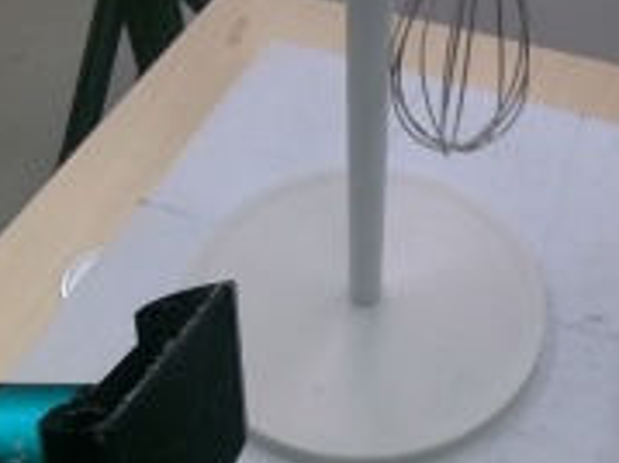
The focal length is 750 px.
- Tell me by how much the spot at pixel (x=617, y=36) is farther from the camera than the spot at pixel (x=451, y=129). (in cm) Return JSON.
- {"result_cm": 103.1}
- Say whether the spot at pixel (x=229, y=19) is located less than 200 centimeters from the camera that shot this. Return JSON.
- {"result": true}
- The spot at pixel (x=551, y=12) is how far from the camera? (in cm) Return JSON.
- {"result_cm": 162.9}
- Using depth, how far is the spot at pixel (x=347, y=371) from the spot at pixel (x=551, y=12)? (in cm) Return JSON.
- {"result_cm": 145.1}
- Looking at this photo, what's the depth of the spot at pixel (x=617, y=367)? (in cm) Return JSON.
- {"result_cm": 39.7}
